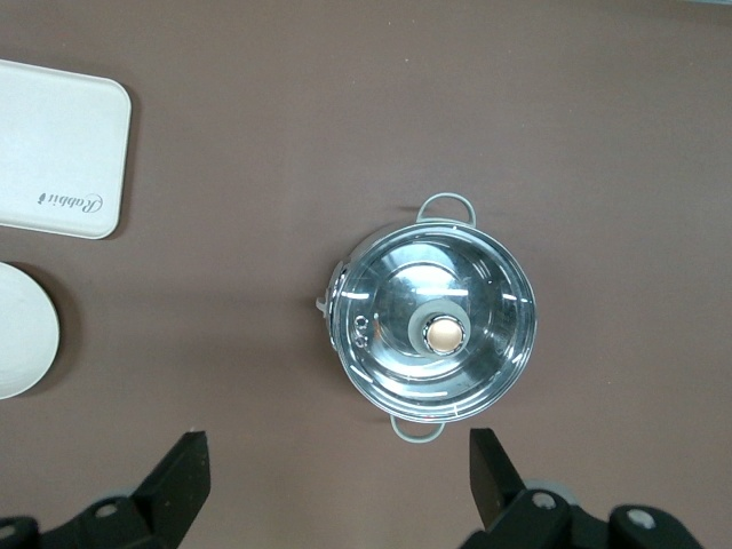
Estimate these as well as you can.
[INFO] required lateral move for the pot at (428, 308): right
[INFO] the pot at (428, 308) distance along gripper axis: 13.3 in
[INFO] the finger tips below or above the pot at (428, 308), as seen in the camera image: below
